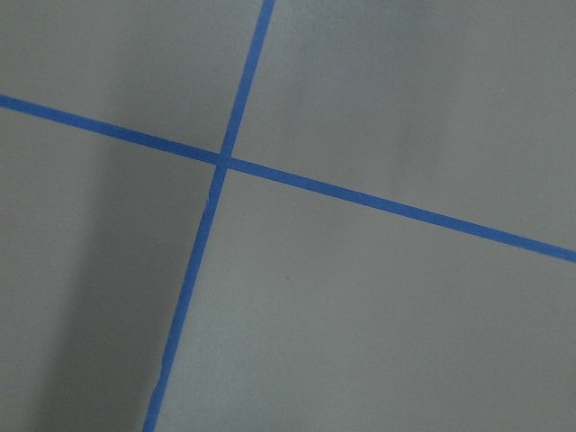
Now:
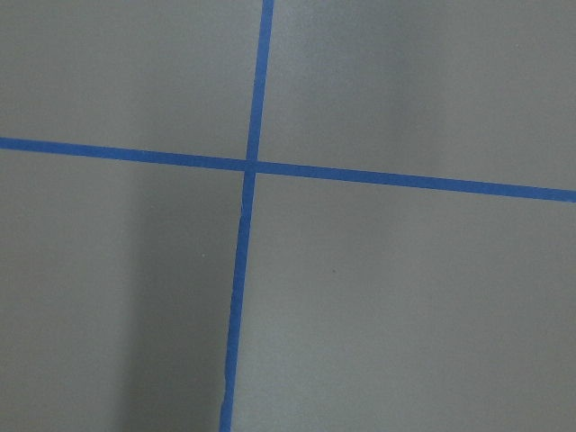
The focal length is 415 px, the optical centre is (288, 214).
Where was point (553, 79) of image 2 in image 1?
[494, 117]
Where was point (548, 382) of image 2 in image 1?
[420, 403]
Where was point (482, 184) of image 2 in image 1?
[403, 205]
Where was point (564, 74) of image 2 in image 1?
[506, 114]
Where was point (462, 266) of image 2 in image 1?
[365, 281]
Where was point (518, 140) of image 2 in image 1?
[447, 170]
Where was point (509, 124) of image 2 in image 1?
[442, 152]
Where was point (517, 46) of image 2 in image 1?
[468, 75]
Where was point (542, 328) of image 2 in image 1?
[426, 353]
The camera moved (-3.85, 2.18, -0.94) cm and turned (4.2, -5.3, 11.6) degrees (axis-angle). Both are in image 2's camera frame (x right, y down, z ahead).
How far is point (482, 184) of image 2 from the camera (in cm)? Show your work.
In image 1: (403, 205)
Lens distortion: small
Corrected for the turn = (403, 205) rotated by (-4.2, 5.3, -11.6) degrees = (444, 208)
Disparity in x = 444 - 482 = -38 px
Pixels from centre = 444 - 288 = 156 px
Depth = (focal length * move right - pixels from centre * move ahead) / disparity = (415 * (-3.85) - 156 * (-0.94)) / (-38) = (-1597.75 - (-146.64)) / (-38) = -1451.11 / (-38) = 38.2 cm
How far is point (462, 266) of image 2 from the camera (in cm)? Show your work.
In image 1: (365, 281)
Lens distortion: small
Corrected for the turn = (365, 281) rotated by (-4.2, 5.3, -11.6) degrees = (422, 293)
Disparity in x = 422 - 462 = -40 px
Pixels from centre = 422 - 288 = 134 px
Depth = (focal length * move right - pixels from centre * move ahead) / disparity = (415 * (-3.85) - 134 * (-0.94)) / (-40) = (-1597.75 - (-125.96)) / (-40) = -1471.79 / (-40) = 36.8 cm
